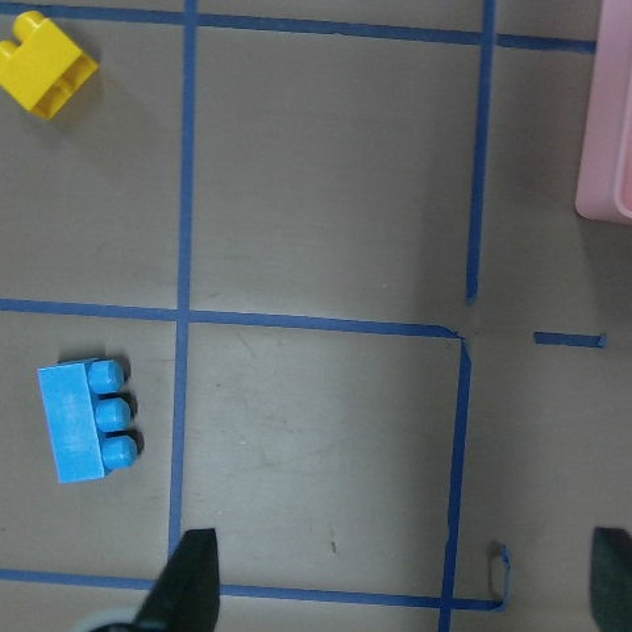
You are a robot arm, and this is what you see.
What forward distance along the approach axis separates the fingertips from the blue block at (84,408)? 324 mm
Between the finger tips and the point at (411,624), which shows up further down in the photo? The point at (411,624)
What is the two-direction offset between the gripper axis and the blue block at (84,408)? Left: 237 mm, then down: 52 mm
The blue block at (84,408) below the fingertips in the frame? No
